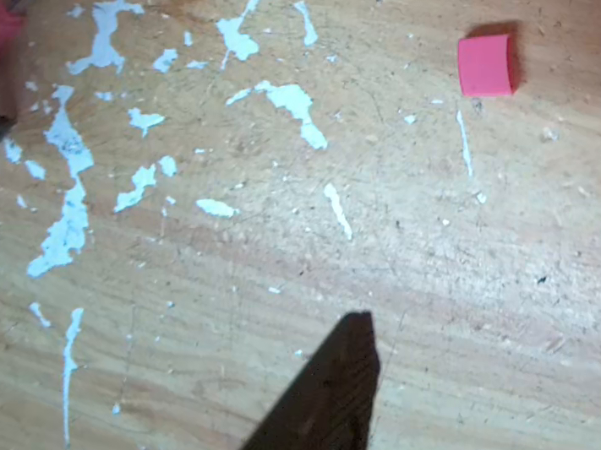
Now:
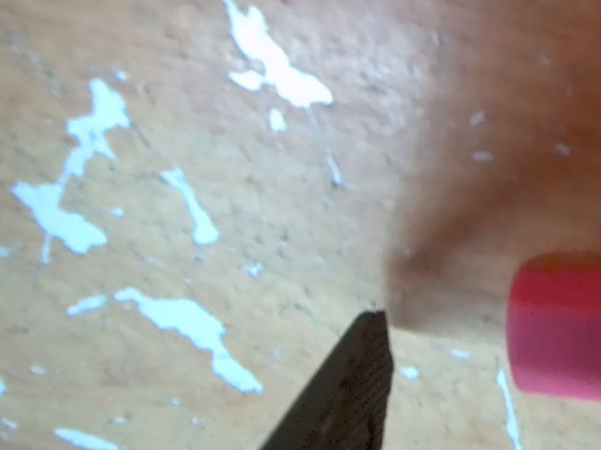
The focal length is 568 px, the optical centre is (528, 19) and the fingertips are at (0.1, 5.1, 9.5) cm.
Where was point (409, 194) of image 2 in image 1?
[413, 1]
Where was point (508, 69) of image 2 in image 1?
out of view
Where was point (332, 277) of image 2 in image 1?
[372, 57]
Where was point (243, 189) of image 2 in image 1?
[332, 8]
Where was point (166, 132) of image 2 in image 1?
out of view
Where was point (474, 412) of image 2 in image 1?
[445, 145]
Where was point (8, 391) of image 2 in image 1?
[177, 171]
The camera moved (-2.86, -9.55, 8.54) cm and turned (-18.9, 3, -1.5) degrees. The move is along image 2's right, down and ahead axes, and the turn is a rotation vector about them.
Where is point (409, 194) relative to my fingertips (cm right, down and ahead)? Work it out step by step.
Same point in image 1: (413, 1)
Lens distortion: small
Corrected for the turn = (413, 1) rotated by (18.9, -3, 1.5) degrees = (375, -201)
Disparity in y = -201 - 194 = -395 px
Pixels from centre = -201 - 19 = -220 px
Depth = (focal length · move down - pixels from centre · move ahead) / disparity = (568 · (-9.55) - (-220) · 8.54) / (-395) = (-5424.4 - (-1878.8)) / (-395) = -3545.6 / (-395) = 9.0 cm
Right of the camera ≈ -1.9 cm
Down from the camera ≈ 2.6 cm
Offset = (right, down, depth) - fingertips = (-1.9, 2.6, 9.0) - (0.1, 5.1, 9.5) = (-2.0, -2.5, -0.5) cm
Between the fingers? no
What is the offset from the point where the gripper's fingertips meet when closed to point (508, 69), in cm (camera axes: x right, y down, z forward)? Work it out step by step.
Same point in image 1: out of view, so can't triangulate
Depth by eye ≈ 8.4 cm
Right of the camera = (x - centre x) · depth / focal length = (508 - 528) · 8.4 / 568 = -0.3 cm
Down from the camera = (y - centre y) · depth / focal length = (69 - 19) · 8.4 / 568 = 0.7 cm
Offset = (right, down, depth) - fingertips = (-0.3, 0.7, 8.4) - (0.1, 5.1, 9.5) = (-0.4, -4.4, -1.1) cm
Between the fingers? no
